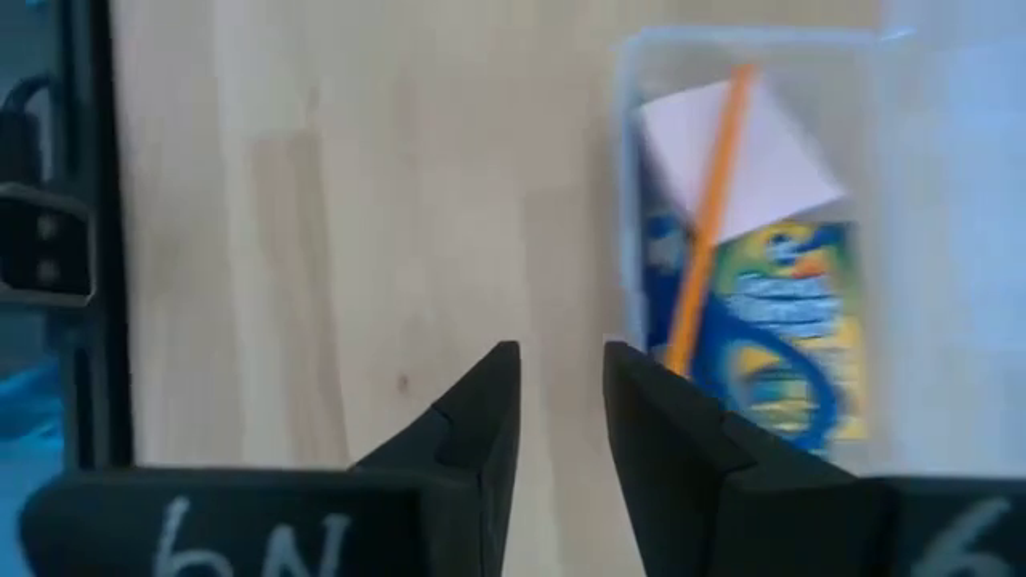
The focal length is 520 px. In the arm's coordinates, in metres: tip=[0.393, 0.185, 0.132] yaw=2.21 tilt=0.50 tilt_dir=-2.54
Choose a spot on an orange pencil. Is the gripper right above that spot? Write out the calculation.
Orange pencil: at (735, 109)
Going straight down, the gripper lands at: (523, 371)
Offset right in the image ≈ 0.100 m
Offset up in the image ≈ 0.125 m
Image right, in the arm's axes = (cos(yaw), sin(yaw)) = (cos(2.21), sin(2.21)) = (-0.597, 0.803)
Image up, in the arm's axes = (-sin(yaw), cos(yaw)) = (-0.803, -0.597)
Move = offset right · image right + offset up · image up = 0.100 · (-0.597, 0.803) + 0.125 · (-0.803, -0.597) = (-0.160, 0.006) m
Target = tip + move = (0.393, 0.185) + (-0.160, 0.006) = (0.233, 0.191) m
Length of the move = √((-0.160)² + 0.006²) = 0.160 m
Lined up (within 0.02 m)? 0.160 ≥ 0.02, so no
